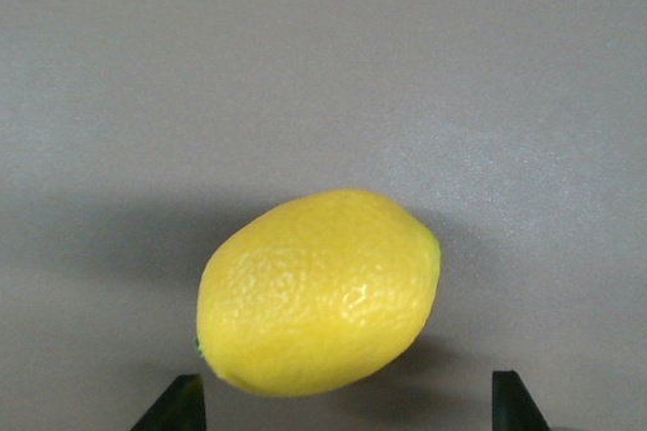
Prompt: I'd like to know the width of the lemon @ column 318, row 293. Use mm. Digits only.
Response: 74

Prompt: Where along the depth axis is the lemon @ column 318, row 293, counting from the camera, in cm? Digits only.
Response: 13.4

